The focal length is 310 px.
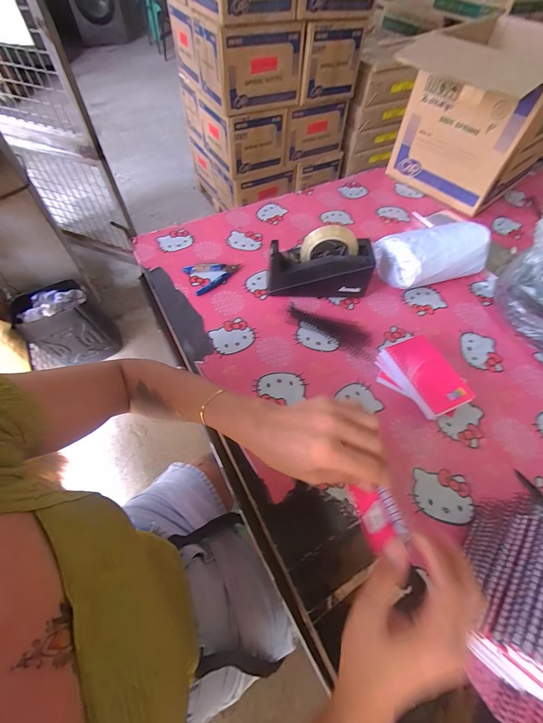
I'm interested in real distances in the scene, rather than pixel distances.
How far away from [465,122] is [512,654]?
0.972 m

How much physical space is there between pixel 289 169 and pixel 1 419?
221.6 centimetres

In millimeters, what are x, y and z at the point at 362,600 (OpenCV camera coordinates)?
(71, 186, 237)

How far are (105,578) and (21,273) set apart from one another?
165.4 centimetres

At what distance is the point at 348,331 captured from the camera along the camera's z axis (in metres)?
0.584

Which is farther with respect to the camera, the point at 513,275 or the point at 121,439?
the point at 121,439

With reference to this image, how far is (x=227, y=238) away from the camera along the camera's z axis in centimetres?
73.3

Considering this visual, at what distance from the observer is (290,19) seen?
1423 millimetres

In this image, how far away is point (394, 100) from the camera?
6.244 ft

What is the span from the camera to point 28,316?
129.7 centimetres

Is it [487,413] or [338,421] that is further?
[487,413]

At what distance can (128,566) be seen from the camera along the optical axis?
26.2 cm

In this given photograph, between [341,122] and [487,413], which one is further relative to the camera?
[341,122]

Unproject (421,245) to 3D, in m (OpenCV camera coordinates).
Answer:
(0.286, -0.222, 0.584)

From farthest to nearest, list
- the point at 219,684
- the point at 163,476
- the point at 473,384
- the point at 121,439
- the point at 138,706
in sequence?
the point at 121,439 → the point at 163,476 → the point at 473,384 → the point at 219,684 → the point at 138,706

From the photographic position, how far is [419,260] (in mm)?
571

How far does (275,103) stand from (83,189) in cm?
130.3

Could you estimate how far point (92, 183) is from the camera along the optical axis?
6.134 feet

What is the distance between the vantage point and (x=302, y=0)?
1423 millimetres

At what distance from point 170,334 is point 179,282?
12.4 cm

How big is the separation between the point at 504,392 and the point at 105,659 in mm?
627

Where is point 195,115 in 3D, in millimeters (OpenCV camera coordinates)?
(-492, -1595, 1978)

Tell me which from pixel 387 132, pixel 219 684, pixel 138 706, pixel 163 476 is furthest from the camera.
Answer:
pixel 387 132
